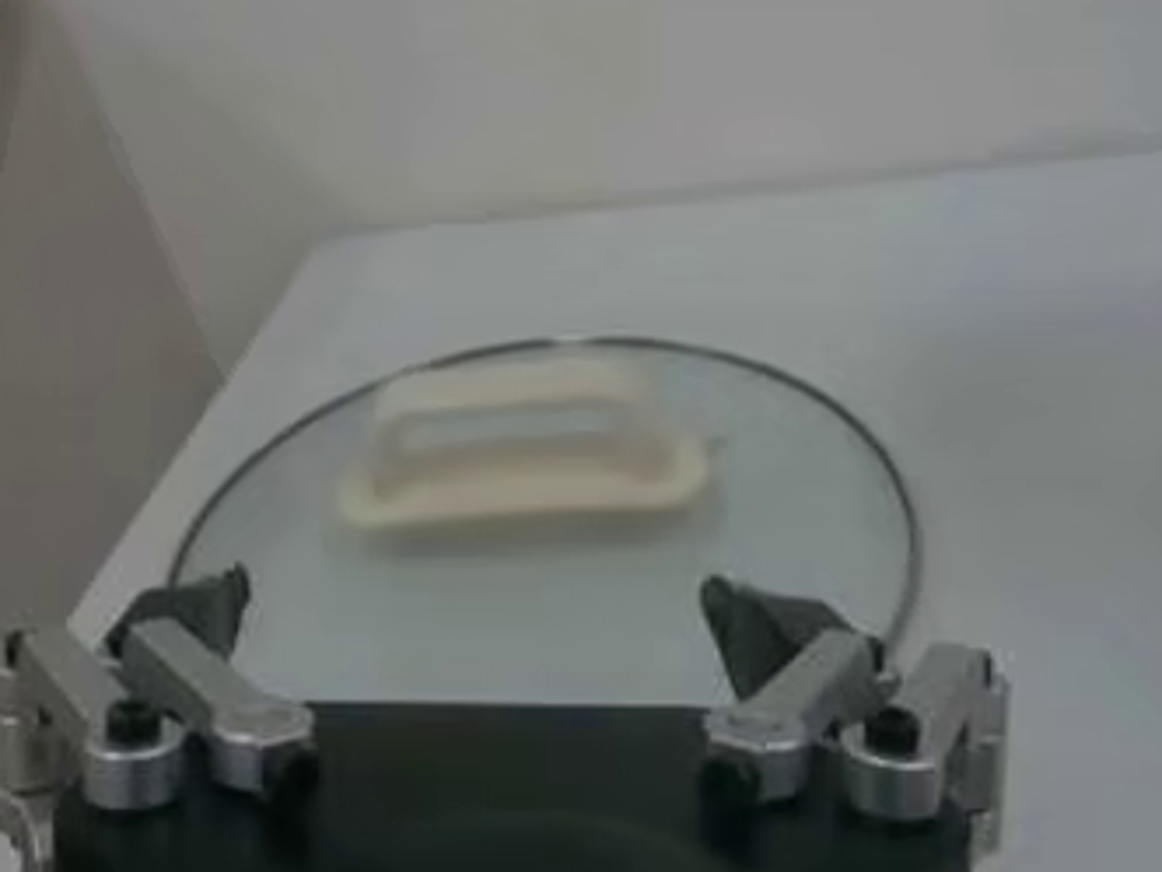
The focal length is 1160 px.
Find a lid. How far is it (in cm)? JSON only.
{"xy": [481, 530], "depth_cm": 43.6}
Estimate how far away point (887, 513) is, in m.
0.411
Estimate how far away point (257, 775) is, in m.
0.146
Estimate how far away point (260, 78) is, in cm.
72.2
